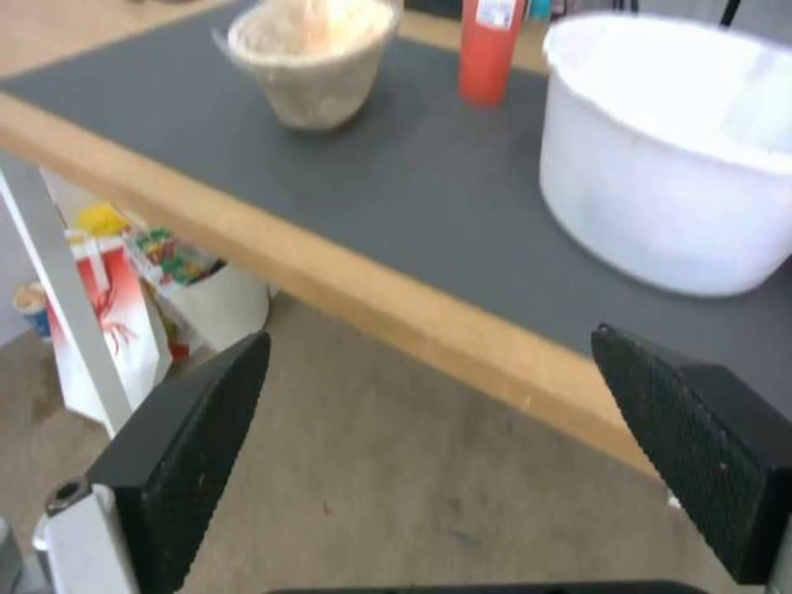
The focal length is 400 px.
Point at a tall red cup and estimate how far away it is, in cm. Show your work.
Position in the image: (483, 79)
Edges: (460, 50), (512, 53)
Apparent size = √((512 − 460)² + (53 − 50)²) = 52 px
Actual size ≈ 5.8 cm
Distance from the camera = focal length × actual size / apparent size = 400 × 5.8 / 52 = 44.6 cm
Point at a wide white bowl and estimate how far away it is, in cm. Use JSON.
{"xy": [667, 174], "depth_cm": 24.3}
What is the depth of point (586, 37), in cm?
37.2
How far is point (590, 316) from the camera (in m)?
0.278
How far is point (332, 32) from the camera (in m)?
0.469
